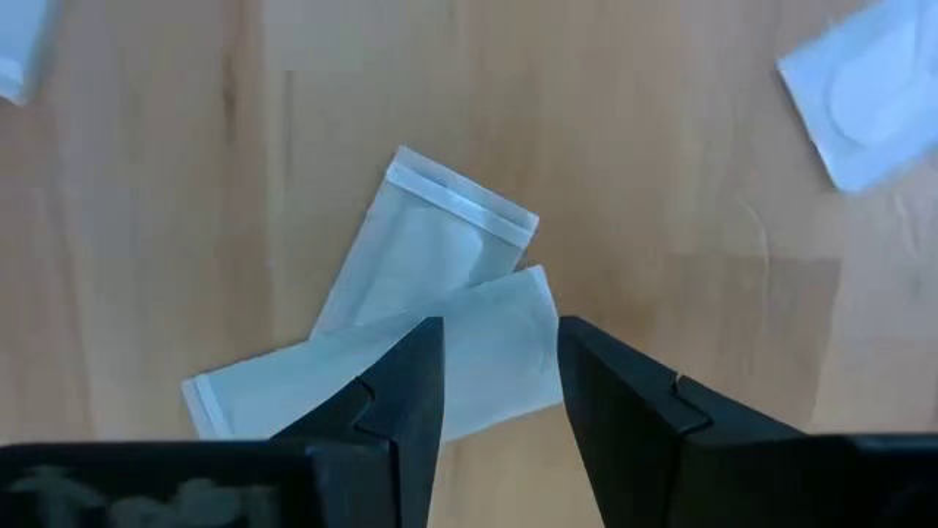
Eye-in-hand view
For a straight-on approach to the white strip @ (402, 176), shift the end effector 0.025 m to the left and 0.036 m up.
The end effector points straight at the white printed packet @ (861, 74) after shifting 0.075 m to the right and 0.058 m up.
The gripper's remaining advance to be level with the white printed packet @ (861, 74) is 0.015 m.
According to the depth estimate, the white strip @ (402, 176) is 0.104 m from the camera.
